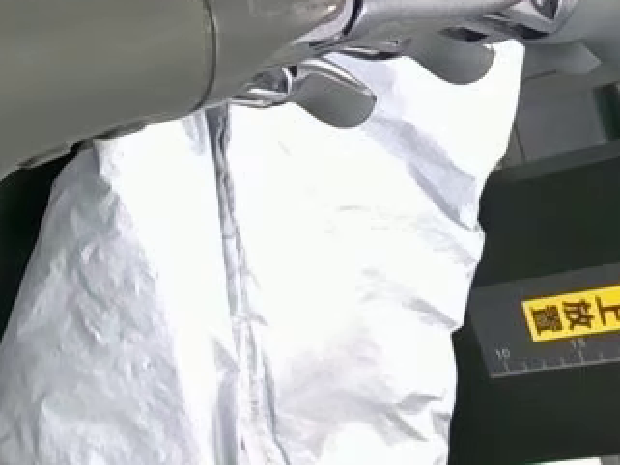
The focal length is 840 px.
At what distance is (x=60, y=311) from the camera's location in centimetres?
26.7

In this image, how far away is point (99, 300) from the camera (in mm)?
265

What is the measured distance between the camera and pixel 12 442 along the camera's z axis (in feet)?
0.837

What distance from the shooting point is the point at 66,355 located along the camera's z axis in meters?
0.262
